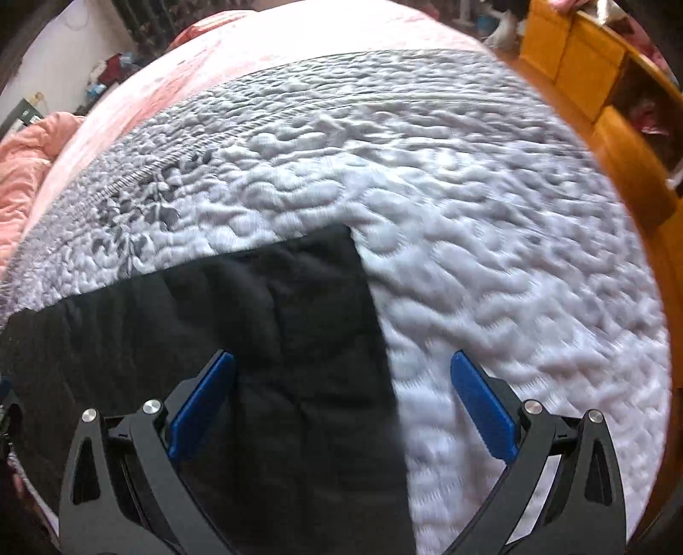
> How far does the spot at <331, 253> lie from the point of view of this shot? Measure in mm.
135 mm
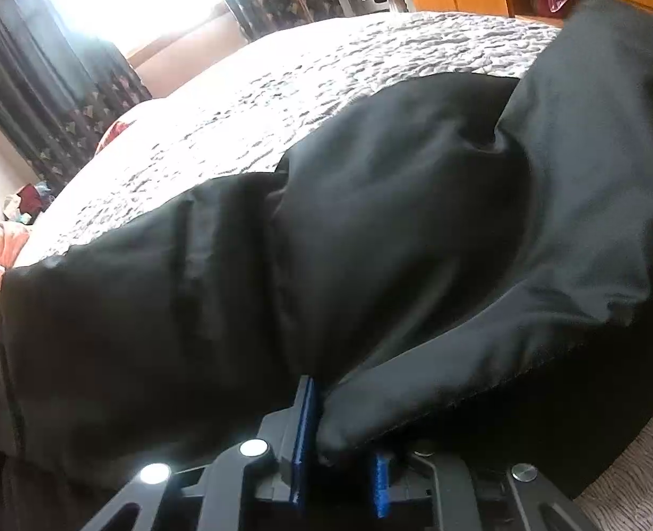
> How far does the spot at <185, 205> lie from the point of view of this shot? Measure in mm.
137 mm
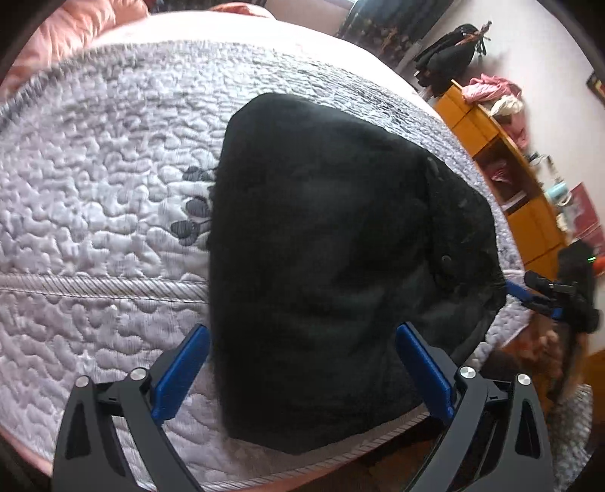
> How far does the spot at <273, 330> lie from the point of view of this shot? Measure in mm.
122 mm
